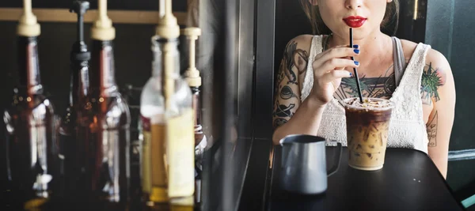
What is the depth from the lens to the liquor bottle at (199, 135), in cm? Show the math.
Edges: (190, 26), (199, 202)
Actual span across the view ≈ 21.7 cm
Apparent span = √((199 - 190)² + (202 - 26)²) = 176 px
Focal length ≈ 530 px
Depth = focal length × actual span / apparent span = 530 × 21.7 / 176 = 65.3 cm
